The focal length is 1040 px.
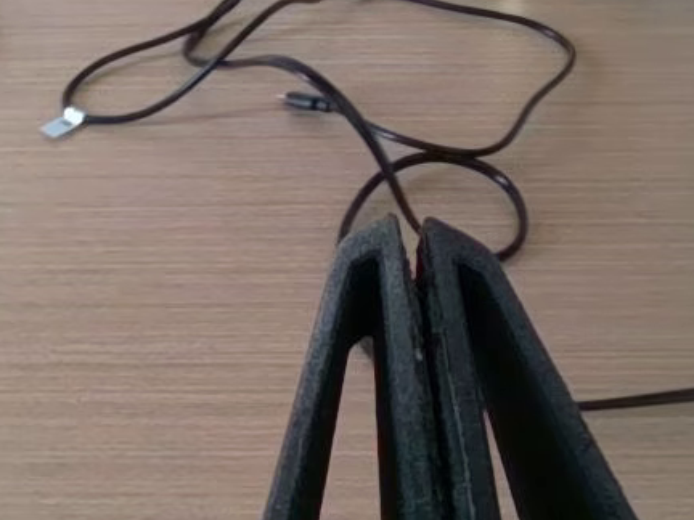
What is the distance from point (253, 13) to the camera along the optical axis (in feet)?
1.69

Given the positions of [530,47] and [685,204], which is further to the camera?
[530,47]

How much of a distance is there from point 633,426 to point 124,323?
18.1cm

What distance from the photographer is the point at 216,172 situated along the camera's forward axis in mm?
430

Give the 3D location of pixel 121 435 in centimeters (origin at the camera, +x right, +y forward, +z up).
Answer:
(-7.4, 33.9, -5.8)

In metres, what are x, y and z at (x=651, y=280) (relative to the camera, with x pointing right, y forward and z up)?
(0.114, 0.393, -0.008)

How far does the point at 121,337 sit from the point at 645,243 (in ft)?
0.66

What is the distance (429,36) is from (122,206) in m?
0.18

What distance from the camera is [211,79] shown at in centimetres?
47.5

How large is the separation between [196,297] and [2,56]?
18.6 cm

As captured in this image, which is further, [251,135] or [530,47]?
[530,47]

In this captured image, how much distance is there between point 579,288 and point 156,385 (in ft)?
0.52

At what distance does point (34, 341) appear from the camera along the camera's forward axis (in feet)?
1.21

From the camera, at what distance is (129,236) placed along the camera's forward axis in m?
0.40

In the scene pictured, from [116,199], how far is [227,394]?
0.11 m

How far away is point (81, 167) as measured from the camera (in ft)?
1.42

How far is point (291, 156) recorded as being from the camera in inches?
17.18

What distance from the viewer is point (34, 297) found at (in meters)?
0.38

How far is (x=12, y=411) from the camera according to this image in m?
0.35

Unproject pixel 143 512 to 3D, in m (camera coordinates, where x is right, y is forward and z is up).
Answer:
(-0.063, 0.319, -0.078)

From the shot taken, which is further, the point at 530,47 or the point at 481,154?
the point at 530,47
